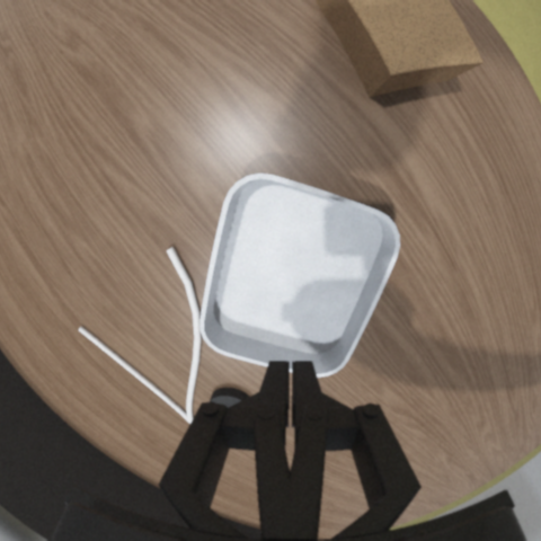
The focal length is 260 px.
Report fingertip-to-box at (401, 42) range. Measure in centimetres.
19.0
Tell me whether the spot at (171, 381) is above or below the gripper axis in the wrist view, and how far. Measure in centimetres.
14.3 down
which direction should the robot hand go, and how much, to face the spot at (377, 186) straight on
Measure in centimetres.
6.6 right, 6.1 up
